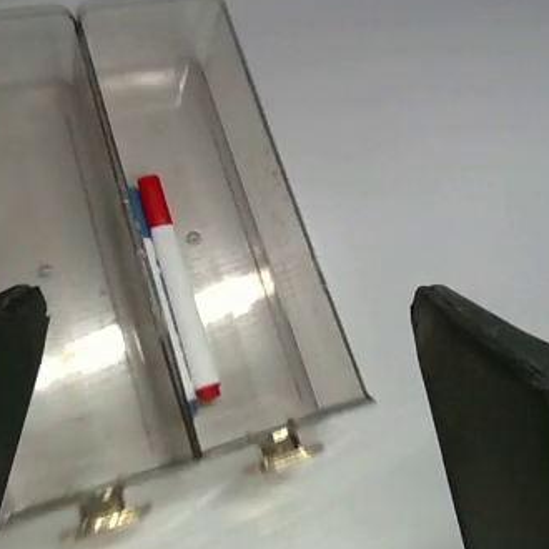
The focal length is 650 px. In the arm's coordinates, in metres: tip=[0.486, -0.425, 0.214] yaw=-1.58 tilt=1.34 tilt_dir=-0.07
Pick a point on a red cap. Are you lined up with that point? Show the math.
Red cap: pixel (157, 213)
Going straight down, the gripper lands at: (143, 427)
Gap right in the picture ≈ -0.002 m
Gap up in the picture ≈ 0.110 m
Picture right, in the arm's axes = (cos(yaw), sin(yaw)) = (cos(-1.58), sin(-1.58)) = (-0.009, -1.000)
Picture up, in the arm's axes = (-sin(yaw), cos(yaw)) = (1.000, -0.009)
Move = gap right · picture right + gap up · picture up = -0.002 · (-0.009, -1.000) + 0.110 · (1.000, -0.009) = (0.110, 0.001) m
New position = tip + move = (0.486, -0.425) + (0.110, 0.001) = (0.596, -0.424) m
Length of the move = √(0.110² + 0.001²) = 0.110 m
Lined up (within 0.02 m)? 0.110 ≥ 0.02, so no
